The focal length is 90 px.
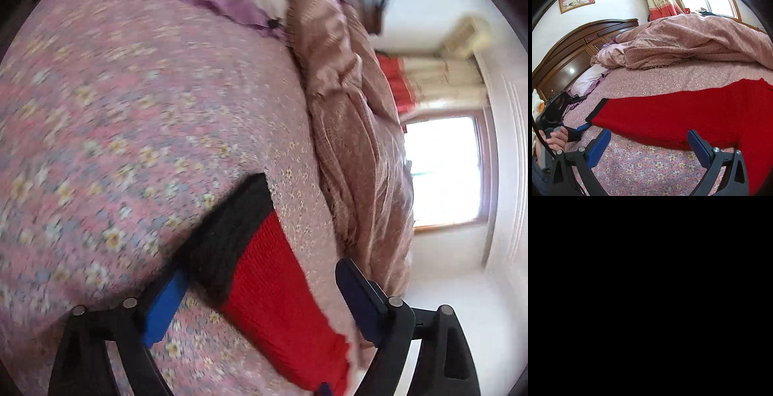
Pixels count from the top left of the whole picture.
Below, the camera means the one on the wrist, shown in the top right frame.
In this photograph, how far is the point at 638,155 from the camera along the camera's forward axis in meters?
0.139

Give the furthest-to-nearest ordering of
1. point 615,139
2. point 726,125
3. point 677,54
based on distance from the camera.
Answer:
point 677,54
point 615,139
point 726,125

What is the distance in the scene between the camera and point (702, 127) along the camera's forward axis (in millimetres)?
125

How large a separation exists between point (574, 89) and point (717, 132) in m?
0.792

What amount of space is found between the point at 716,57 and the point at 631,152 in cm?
38.5

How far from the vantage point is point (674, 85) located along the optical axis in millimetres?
241

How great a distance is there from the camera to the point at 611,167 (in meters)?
0.132

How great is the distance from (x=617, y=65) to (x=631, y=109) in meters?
0.445

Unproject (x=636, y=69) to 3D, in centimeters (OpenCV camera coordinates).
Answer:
(-6.0, -16.2, 42.2)

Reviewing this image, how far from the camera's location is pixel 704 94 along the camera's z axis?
0.173 meters

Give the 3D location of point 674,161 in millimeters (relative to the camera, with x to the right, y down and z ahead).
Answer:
(39, 87, 114)

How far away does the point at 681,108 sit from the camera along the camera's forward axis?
17.0 cm

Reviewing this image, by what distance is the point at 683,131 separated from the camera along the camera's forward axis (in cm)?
13.4

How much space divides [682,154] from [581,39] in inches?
52.33

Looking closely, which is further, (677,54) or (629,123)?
(677,54)

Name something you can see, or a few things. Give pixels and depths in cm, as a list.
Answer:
- sweater (682, 112): 16.1 cm

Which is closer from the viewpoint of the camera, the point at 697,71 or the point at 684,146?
the point at 684,146

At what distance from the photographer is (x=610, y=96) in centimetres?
32.5
